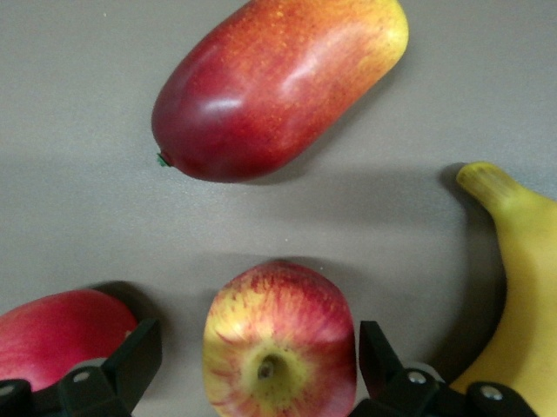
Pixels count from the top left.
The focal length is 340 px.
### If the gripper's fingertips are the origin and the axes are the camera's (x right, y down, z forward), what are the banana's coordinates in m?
0.120, 0.006, -0.009

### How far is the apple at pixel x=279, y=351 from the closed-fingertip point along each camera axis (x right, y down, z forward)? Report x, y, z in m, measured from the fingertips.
0.010, -0.008, -0.035

